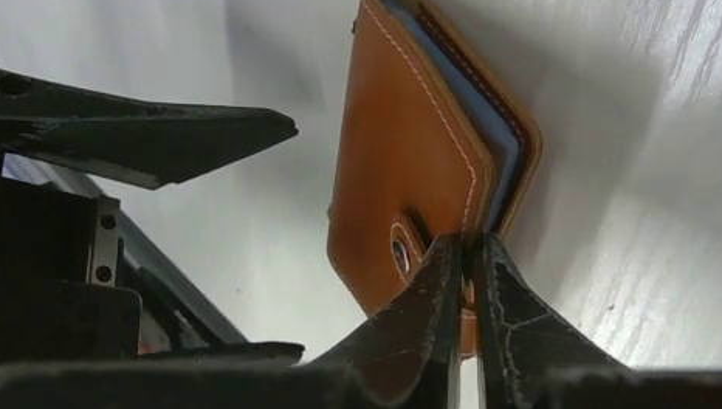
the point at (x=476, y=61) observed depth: 0.16 m.
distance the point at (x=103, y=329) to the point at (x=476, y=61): 0.16 m.
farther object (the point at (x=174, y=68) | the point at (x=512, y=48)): The point at (x=174, y=68).
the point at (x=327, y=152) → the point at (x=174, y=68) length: 0.11 m.
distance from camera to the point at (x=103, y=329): 0.24 m.
